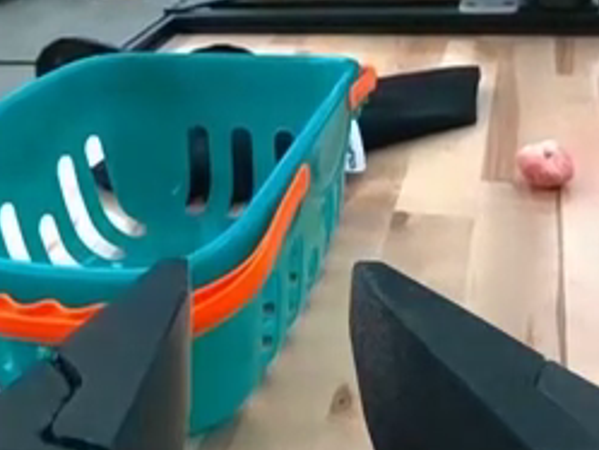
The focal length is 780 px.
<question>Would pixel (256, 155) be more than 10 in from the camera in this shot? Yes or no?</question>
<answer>Yes</answer>
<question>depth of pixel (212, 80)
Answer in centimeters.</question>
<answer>43.5 cm</answer>
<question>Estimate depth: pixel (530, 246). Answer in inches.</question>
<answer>16.5 in</answer>
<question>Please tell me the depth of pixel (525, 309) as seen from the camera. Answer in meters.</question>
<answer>0.375 m</answer>
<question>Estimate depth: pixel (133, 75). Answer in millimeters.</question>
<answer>444 mm</answer>
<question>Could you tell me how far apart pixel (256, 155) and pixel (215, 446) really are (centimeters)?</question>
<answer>18.3 cm</answer>
